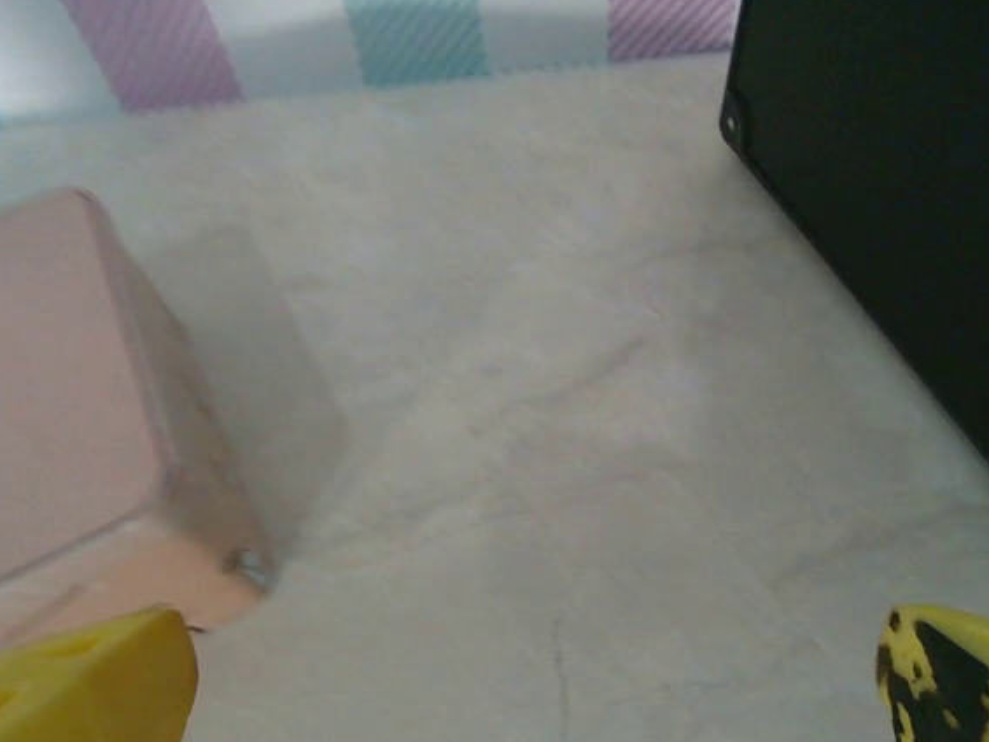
Seen from the wrist camera, the black case located at (933, 209) is offset from the fingertips by 153 mm right.
Measured along the approach axis, the fingertips are short of the black case located at (933, 209) by 193 mm.
Along where the gripper points, the separation between its tips and the tin located at (58, 403) is 127 mm.
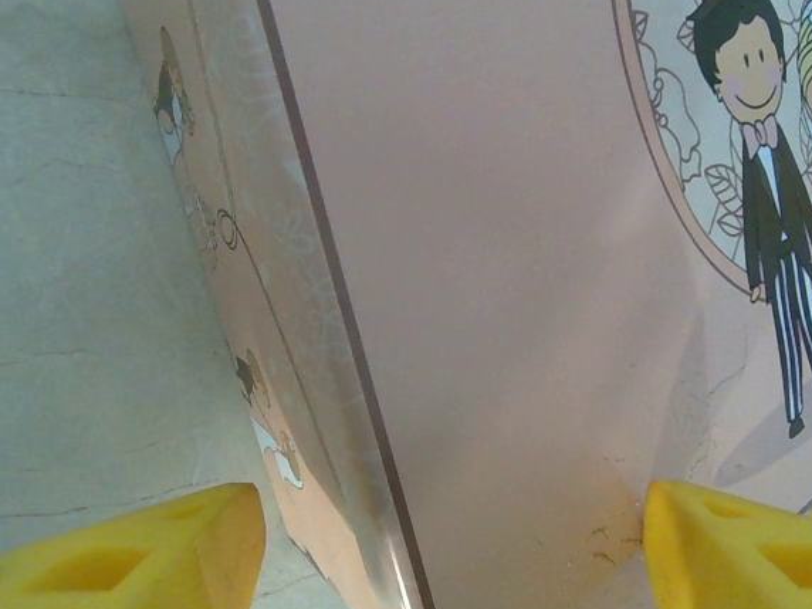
Seen from the wrist camera, the tin located at (540, 315) is offset from the fingertips by 13 mm right.
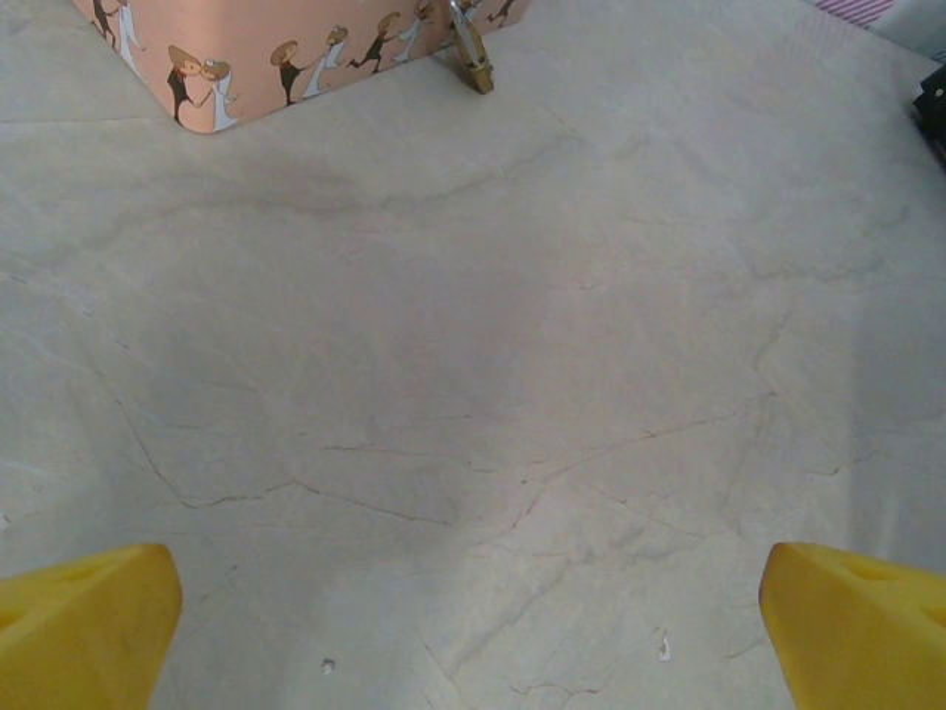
Seen from the wrist camera, the brass padlock located at (470, 61) is offset from the fingertips by 3 mm right.
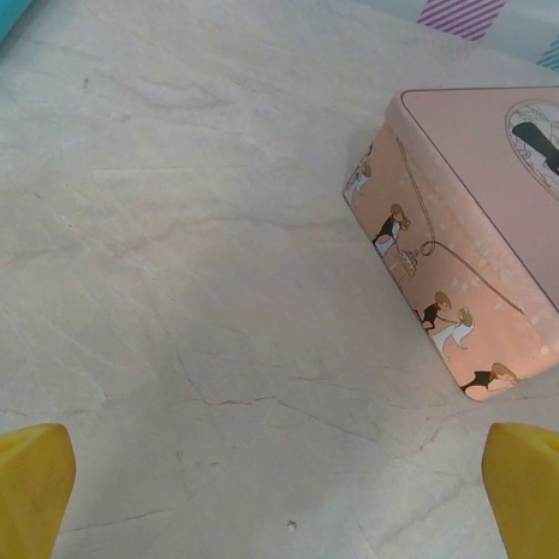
Seen from the wrist camera, the tin located at (523, 185) is offset from the fingertips by 142 mm right.
